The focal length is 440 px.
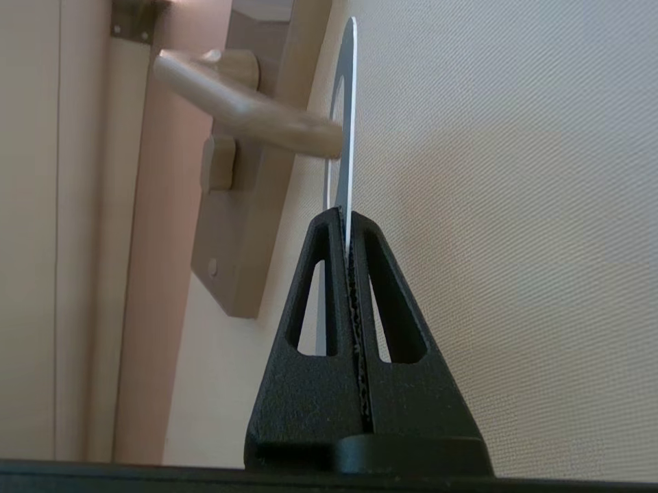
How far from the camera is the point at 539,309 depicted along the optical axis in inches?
5.78

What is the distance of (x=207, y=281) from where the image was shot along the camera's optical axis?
304 millimetres

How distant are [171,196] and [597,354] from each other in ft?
1.516

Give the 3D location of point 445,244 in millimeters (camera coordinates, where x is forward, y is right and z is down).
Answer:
(176, 45, -1)

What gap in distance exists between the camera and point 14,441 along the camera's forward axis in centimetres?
67.3

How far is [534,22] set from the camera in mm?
146

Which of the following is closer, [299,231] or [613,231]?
[613,231]

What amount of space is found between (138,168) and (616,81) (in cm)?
60.8

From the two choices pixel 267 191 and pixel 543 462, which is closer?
pixel 543 462

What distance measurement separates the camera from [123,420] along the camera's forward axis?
0.740 metres

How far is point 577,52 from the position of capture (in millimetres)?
135

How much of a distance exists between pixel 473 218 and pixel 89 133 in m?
0.560

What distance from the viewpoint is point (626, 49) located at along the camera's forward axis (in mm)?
125

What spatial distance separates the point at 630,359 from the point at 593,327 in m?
0.012

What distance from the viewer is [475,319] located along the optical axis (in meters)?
0.166

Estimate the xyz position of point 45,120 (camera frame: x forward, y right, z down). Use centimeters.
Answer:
(52.6, -35.4, -15.8)

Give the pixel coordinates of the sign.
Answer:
[346, 123]

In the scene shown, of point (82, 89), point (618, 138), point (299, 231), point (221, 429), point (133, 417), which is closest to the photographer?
point (618, 138)
